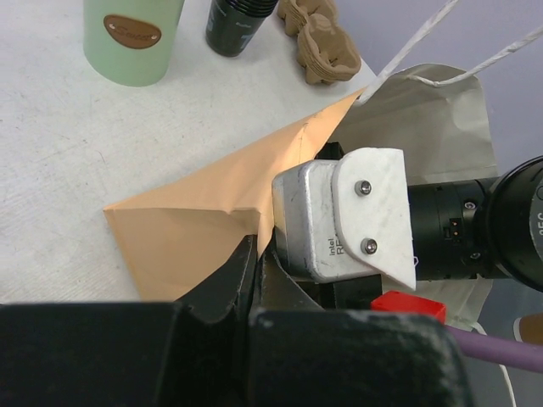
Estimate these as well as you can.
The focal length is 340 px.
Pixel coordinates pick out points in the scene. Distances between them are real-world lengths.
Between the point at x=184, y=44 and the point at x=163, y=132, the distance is 163 mm.
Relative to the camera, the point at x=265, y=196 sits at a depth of 136 mm.
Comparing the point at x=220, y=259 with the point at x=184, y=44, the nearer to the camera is the point at x=220, y=259.
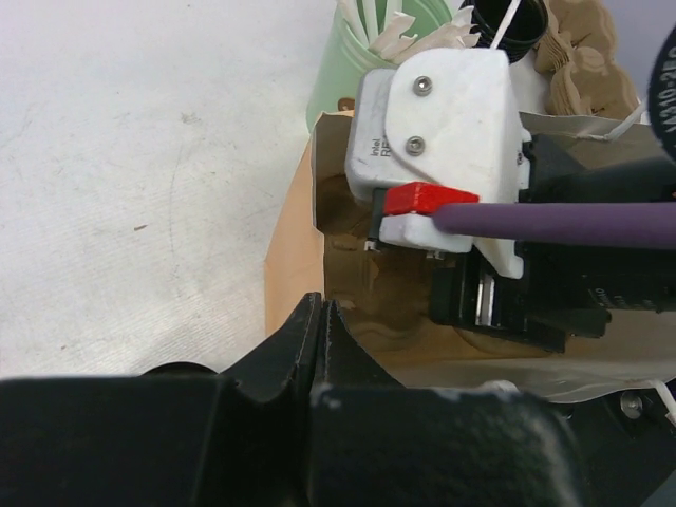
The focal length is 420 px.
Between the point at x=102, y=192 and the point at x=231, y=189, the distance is 122 mm.
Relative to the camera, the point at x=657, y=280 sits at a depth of 130 mm.
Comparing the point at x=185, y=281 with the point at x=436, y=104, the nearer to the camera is the point at x=436, y=104.
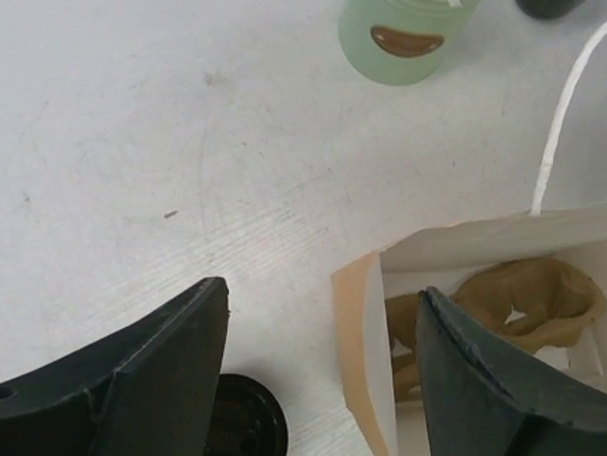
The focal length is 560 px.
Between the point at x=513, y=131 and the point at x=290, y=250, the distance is 239 mm.
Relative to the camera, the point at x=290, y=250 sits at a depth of 500 mm.
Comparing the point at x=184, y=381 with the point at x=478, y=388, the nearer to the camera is the point at x=478, y=388.
